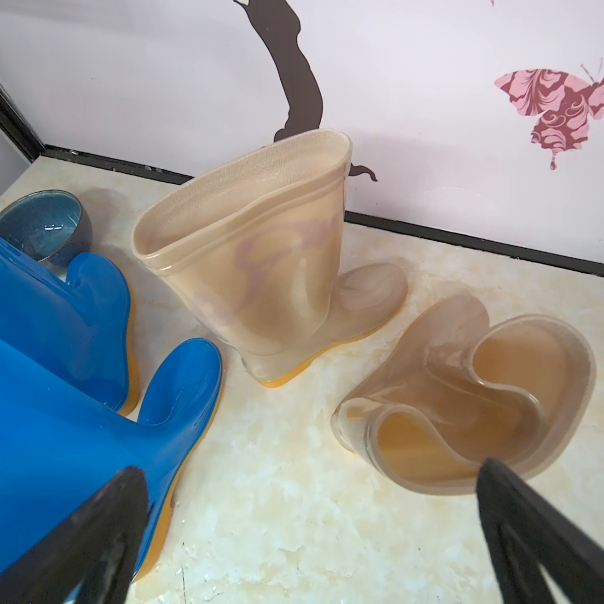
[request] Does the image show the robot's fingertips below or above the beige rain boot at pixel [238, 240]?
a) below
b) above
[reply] a) below
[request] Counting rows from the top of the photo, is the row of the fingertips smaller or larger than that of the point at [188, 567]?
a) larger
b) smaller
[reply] b) smaller
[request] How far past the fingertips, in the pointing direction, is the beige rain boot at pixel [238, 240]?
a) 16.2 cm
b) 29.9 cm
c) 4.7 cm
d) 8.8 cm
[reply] a) 16.2 cm
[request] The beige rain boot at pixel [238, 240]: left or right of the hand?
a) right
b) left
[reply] b) left
